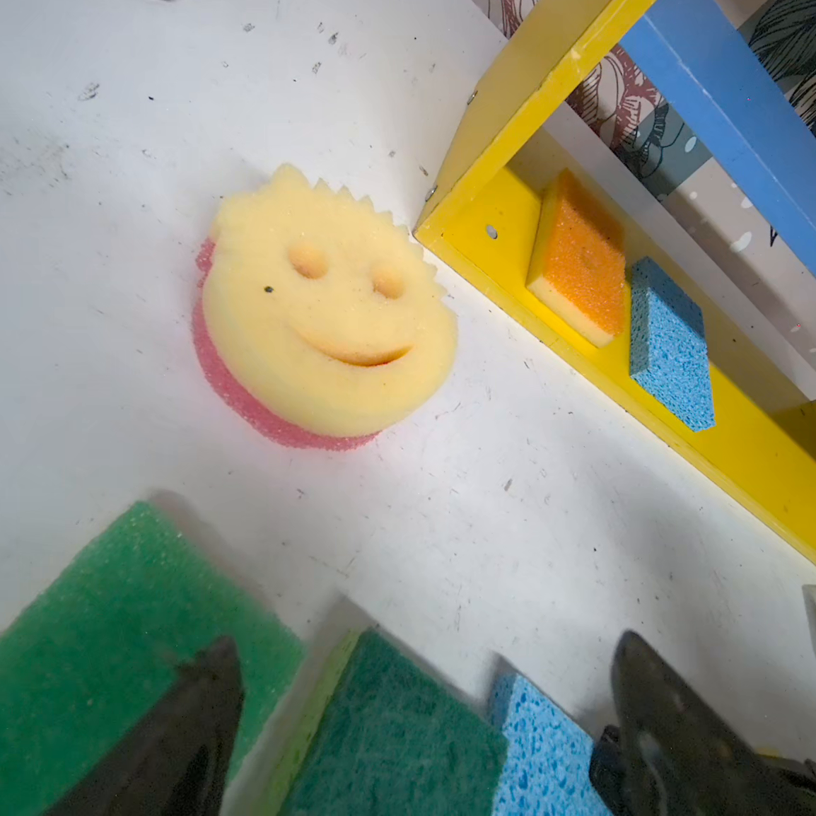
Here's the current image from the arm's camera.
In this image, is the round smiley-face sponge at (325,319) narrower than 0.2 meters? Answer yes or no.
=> Yes.
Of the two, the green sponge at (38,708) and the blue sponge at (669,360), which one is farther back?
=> The blue sponge.
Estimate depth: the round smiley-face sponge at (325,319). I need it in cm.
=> 17.8 centimeters.
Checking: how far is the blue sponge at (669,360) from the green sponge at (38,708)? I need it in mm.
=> 368 millimeters.
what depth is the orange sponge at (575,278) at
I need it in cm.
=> 30.4 centimeters.
